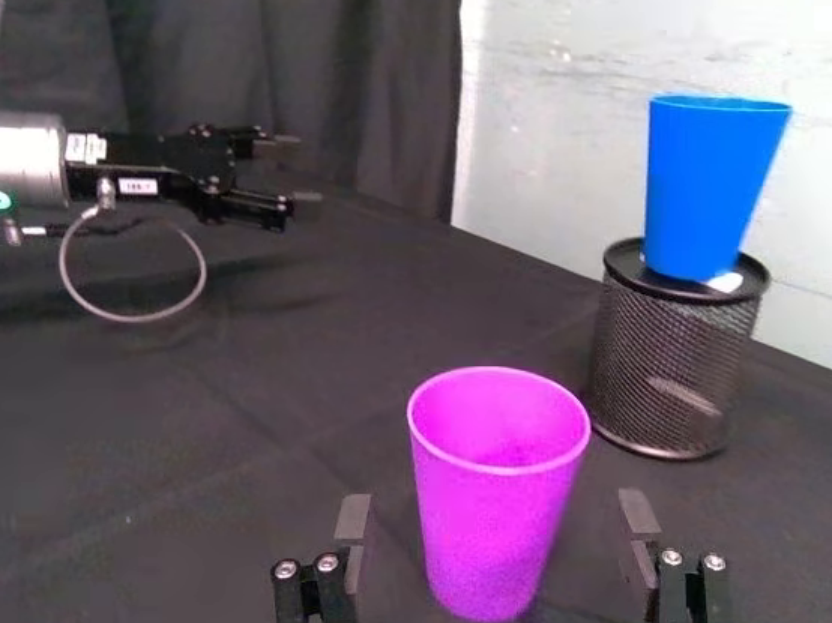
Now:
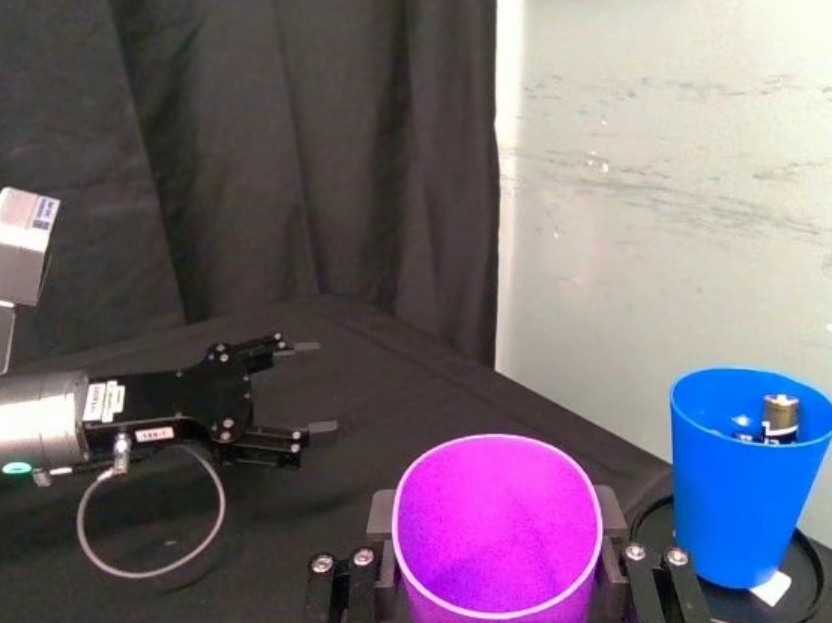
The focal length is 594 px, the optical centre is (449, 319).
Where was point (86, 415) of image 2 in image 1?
[68, 156]
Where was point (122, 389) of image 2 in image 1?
[103, 142]
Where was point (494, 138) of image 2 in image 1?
[459, 28]
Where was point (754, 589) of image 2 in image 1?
[706, 282]
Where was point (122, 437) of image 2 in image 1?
[105, 182]
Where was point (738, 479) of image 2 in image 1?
[707, 149]
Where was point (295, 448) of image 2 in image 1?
[281, 207]
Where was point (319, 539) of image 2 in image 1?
[295, 324]
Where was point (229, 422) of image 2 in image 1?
[215, 179]
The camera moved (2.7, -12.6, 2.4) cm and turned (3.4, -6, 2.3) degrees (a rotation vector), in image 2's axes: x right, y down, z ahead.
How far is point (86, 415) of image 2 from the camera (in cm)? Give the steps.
In image 1: (68, 156)
Lens distortion: small
Without the rotation = (68, 156) rotated by (-3.4, 6, -2.3) degrees = (150, 215)
Shift in y = 215 - 415 = -200 px
Pixels from centre = 215 - 319 = -104 px
Depth = (focal length × move down - pixels from centre × move ahead) / shift = (594 × (-12.6) - (-104) × 2.4) / (-200) = (-7484.4 - (-249.6)) / (-200) = -7234.8 / (-200) = 36.2 cm
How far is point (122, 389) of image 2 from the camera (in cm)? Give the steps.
In image 1: (103, 142)
Lens distortion: small
Without the rotation = (103, 142) rotated by (-3.4, 6, -2.3) degrees = (180, 200)
Shift in y = 200 - 389 = -189 px
Pixels from centre = 200 - 319 = -119 px
Depth = (focal length × move down - pixels from centre × move ahead) / shift = (594 × (-12.6) - (-119) × 2.4) / (-189) = (-7484.4 - (-285.6)) / (-189) = -7198.8 / (-189) = 38.1 cm
